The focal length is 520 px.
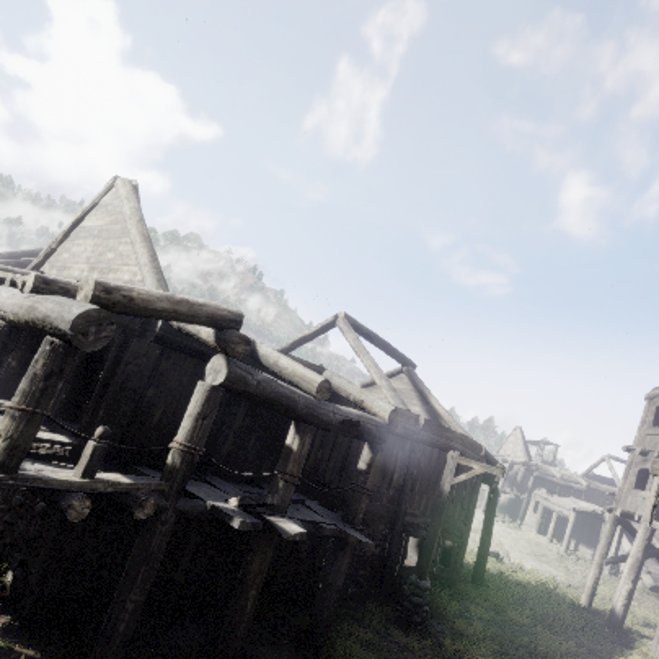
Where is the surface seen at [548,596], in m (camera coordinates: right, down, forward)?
(9.08, 11.13, 20.73)

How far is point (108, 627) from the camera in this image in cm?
709

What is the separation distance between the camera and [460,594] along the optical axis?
18041mm

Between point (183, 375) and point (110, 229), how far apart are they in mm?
5065

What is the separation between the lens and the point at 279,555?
486 inches

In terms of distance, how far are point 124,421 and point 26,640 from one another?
11.9 ft

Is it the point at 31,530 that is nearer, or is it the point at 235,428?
the point at 31,530

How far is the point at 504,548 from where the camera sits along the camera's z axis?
32700 mm

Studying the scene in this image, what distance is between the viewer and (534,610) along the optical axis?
18706 mm

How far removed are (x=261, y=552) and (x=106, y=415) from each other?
3.66 metres

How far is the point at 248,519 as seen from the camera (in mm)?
7766

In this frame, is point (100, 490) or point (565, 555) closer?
point (100, 490)

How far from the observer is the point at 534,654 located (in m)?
14.1

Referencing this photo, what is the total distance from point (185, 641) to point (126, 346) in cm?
559

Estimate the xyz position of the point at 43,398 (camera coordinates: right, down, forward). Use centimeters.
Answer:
(-357, 90, 652)

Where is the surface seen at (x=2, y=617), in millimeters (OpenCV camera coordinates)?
(-5336, 4736, 8285)

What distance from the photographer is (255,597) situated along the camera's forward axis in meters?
8.89

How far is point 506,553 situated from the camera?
106ft

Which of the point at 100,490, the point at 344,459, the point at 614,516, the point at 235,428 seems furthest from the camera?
the point at 614,516

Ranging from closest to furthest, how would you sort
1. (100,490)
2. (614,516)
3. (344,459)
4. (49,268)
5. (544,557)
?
(100,490) < (344,459) < (49,268) < (614,516) < (544,557)

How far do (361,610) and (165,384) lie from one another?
8400 mm

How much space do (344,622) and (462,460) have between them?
16.8 feet
